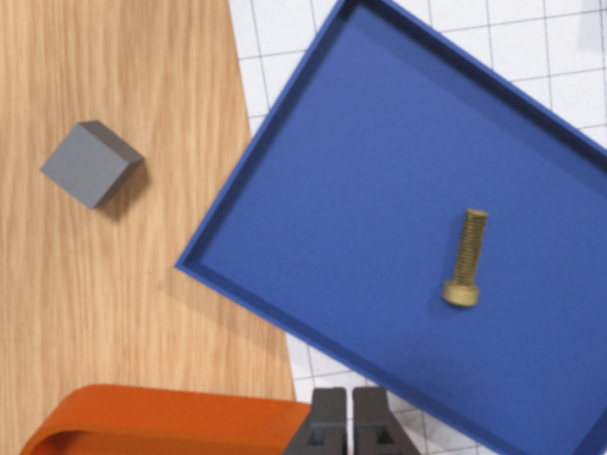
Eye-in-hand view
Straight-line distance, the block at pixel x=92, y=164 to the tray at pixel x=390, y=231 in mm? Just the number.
146
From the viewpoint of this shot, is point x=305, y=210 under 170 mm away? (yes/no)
no
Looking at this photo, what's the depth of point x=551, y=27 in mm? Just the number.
307
